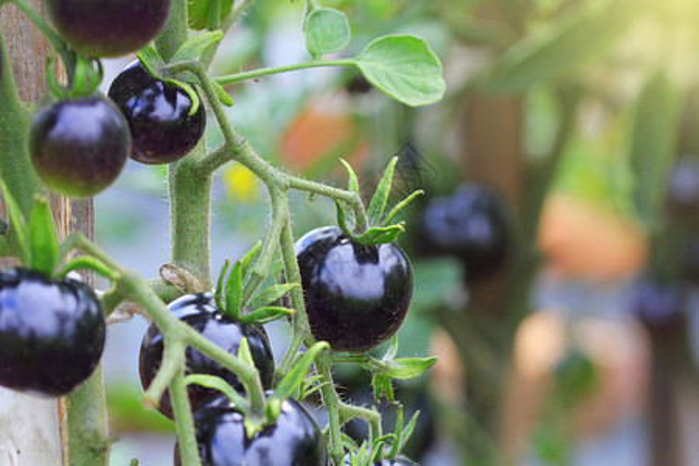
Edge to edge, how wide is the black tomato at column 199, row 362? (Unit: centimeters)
approx. 4.0 cm
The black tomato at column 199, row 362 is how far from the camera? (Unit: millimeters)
approx. 454 mm
